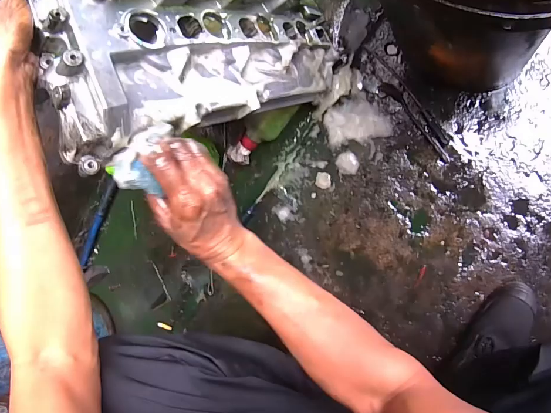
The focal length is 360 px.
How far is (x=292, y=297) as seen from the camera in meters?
0.355

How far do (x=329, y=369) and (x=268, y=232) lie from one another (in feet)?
1.298

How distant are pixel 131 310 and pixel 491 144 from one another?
0.908m

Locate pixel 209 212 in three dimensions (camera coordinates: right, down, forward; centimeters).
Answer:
(-6.0, 0.5, 32.8)

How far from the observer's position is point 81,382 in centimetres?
24.7

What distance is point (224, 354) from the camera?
425 mm

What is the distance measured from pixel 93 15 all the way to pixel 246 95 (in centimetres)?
20.8

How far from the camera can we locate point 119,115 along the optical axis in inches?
11.22

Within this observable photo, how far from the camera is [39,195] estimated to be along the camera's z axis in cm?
25.6

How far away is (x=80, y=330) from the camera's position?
0.269 metres

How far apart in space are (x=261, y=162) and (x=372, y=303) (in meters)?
0.336

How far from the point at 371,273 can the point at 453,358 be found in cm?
21.2

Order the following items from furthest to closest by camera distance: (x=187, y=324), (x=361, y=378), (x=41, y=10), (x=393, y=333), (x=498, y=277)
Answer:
(x=187, y=324)
(x=393, y=333)
(x=498, y=277)
(x=361, y=378)
(x=41, y=10)

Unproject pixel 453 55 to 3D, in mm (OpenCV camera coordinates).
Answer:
(234, -195, 396)

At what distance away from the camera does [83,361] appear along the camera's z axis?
10.42 inches

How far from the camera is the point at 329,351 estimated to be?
0.338 m

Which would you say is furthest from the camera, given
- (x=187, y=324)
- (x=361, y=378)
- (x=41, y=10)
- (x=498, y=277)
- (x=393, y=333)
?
(x=187, y=324)

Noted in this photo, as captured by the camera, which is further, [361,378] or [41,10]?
[361,378]

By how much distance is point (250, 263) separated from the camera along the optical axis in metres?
0.365

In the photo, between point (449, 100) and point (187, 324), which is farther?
point (187, 324)

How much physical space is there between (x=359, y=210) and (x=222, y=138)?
1.009 feet

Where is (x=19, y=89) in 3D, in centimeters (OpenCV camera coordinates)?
(-21.1, -10.7, 24.1)

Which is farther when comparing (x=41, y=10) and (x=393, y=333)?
(x=393, y=333)
